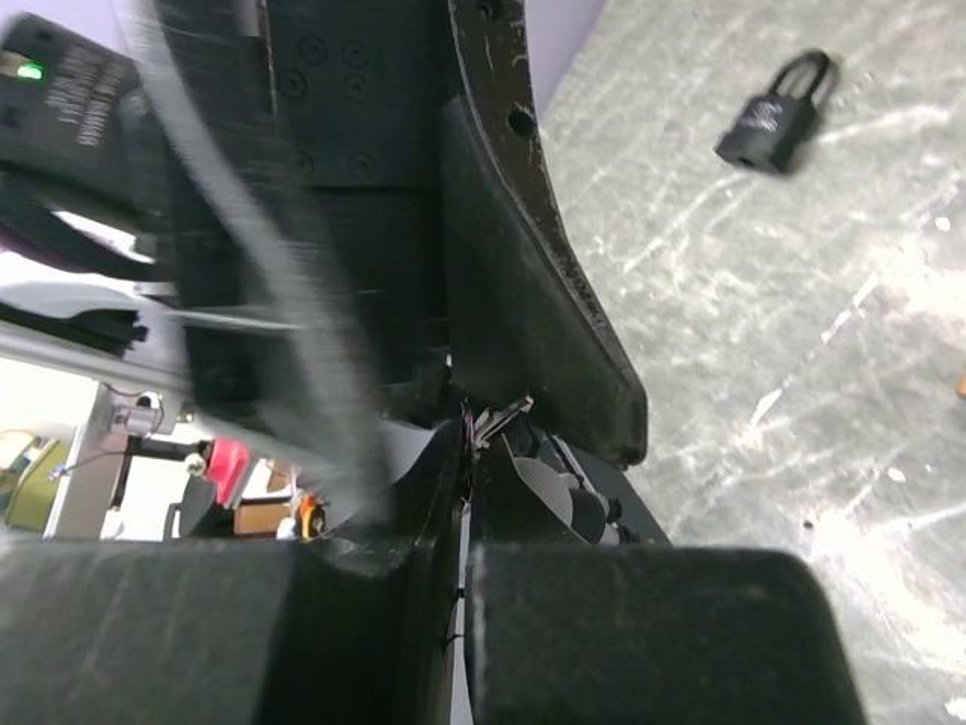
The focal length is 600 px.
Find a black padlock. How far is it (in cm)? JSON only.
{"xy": [778, 127], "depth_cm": 41.1}
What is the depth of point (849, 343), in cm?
35.2
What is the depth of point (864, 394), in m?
0.337
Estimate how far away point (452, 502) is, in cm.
9.6
